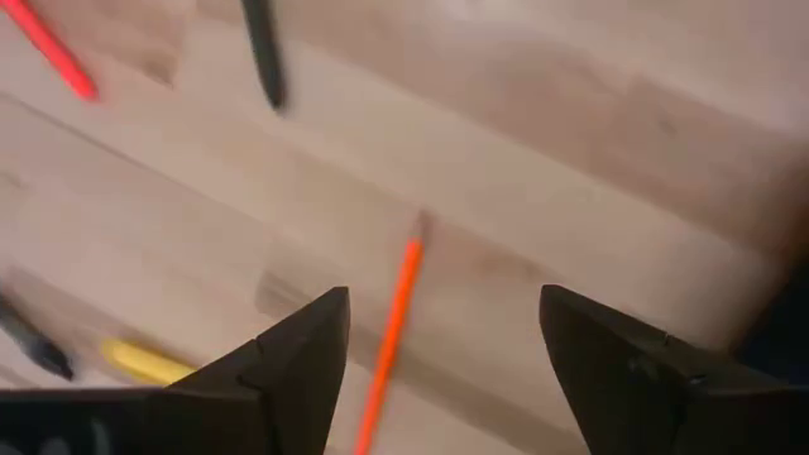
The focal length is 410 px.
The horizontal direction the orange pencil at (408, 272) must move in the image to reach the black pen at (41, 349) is left.
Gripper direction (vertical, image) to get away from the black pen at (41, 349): up.
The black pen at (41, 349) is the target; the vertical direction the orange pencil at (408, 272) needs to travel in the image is down.
